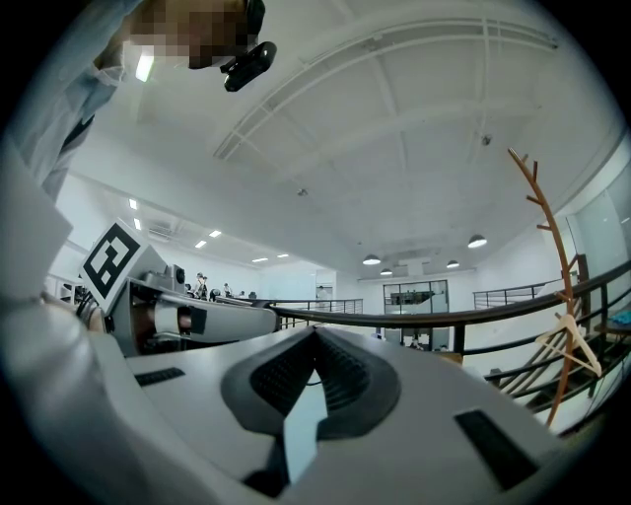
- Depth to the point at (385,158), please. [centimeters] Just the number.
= 250.2
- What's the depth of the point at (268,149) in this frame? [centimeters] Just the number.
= 237.6
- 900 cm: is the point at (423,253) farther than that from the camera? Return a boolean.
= False
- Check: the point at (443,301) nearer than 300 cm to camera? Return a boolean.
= False
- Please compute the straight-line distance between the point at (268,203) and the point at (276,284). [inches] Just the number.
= 145.2
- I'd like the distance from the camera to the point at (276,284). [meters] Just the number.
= 5.917
